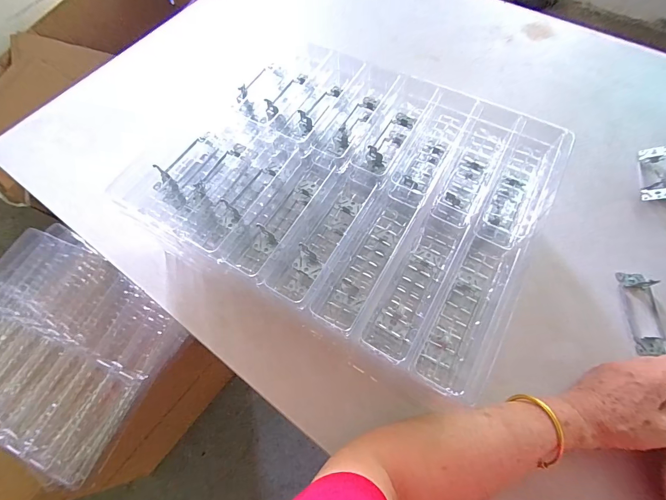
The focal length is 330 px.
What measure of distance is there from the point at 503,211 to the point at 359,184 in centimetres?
16.8

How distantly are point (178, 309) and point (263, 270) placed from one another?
18.4 cm

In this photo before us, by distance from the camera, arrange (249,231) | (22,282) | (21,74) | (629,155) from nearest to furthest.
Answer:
(249,231) < (629,155) < (22,282) < (21,74)

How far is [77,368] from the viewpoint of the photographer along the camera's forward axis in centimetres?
61.8

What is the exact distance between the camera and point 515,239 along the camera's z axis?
0.367 m

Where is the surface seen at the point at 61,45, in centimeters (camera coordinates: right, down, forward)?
(-102.3, -77.2, 123.1)

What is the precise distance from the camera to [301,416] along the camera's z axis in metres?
0.410

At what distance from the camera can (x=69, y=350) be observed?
2.059ft

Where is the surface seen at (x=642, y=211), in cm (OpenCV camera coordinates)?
(46.3, -5.8, 50.2)

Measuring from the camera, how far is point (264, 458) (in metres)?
1.027

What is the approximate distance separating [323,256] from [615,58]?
0.690 meters

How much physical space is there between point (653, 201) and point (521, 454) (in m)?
0.443

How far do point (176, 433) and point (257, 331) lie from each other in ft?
2.670

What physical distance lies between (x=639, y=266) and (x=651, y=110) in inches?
12.32

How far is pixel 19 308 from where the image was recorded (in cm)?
68.3

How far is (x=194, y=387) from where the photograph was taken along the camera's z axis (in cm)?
96.2

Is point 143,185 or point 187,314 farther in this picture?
point 187,314

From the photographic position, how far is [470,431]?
331 mm

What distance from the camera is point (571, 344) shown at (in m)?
0.437

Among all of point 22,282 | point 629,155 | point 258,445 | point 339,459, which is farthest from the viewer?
point 258,445

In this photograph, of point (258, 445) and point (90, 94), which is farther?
point (258, 445)

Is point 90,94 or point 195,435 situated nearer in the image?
point 90,94

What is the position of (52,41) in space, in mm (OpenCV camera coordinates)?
(-1033, -768, 1199)
